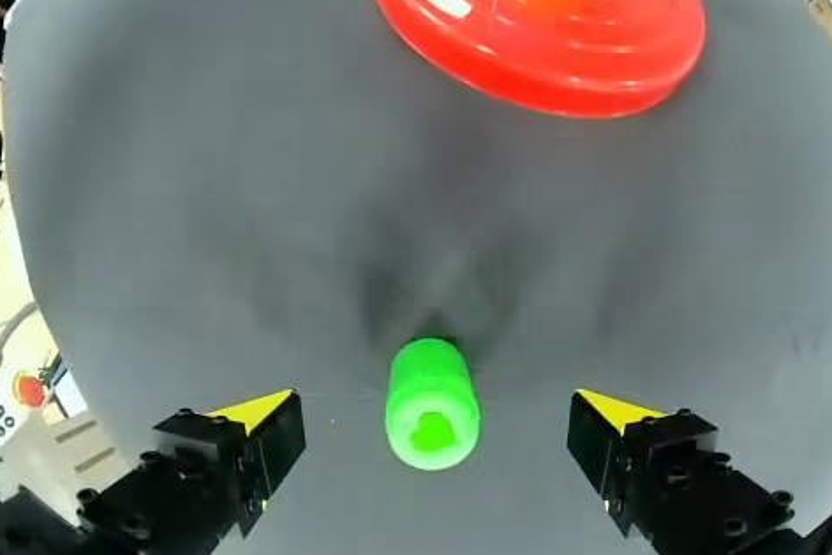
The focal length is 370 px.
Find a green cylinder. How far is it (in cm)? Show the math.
Pixel: (432, 414)
Edges: (386, 404), (476, 404)
Span in the image = 476 - 386 = 90 px
Physical span ~ 2.2 cm
Distance = focal length * physical span / span in the image = 370 * 2.2 / 90 = 9.0 cm
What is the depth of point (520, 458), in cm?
13.6
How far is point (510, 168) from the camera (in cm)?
13.6
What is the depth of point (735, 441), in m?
0.140
